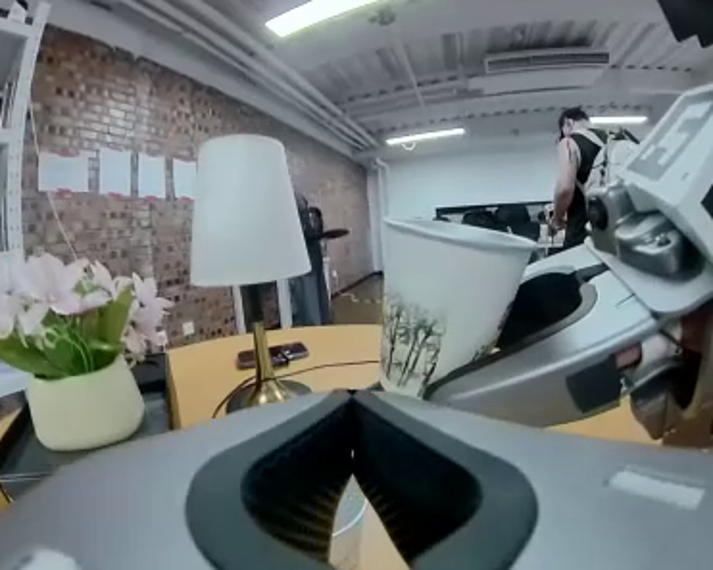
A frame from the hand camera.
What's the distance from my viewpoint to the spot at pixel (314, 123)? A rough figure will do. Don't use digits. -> Three hundred fifty-nine centimetres.
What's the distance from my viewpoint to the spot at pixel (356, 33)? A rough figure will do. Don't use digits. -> Two hundred centimetres.
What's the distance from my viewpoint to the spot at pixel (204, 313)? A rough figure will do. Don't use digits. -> Two hundred sixteen centimetres.
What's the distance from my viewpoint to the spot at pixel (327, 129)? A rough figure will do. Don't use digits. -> Three hundred eighty-seven centimetres.
